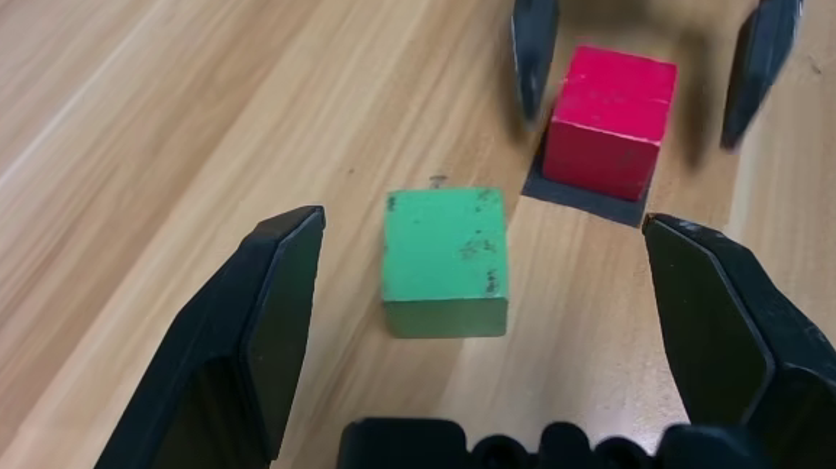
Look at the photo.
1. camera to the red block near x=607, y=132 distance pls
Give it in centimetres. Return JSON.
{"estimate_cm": 20.3}
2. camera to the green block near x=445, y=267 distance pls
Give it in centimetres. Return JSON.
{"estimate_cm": 17.9}
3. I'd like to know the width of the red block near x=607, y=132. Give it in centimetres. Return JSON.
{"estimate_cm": 3.9}
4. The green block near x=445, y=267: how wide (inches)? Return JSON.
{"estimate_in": 1.5}
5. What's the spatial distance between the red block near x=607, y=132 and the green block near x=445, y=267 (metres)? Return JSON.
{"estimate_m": 0.077}
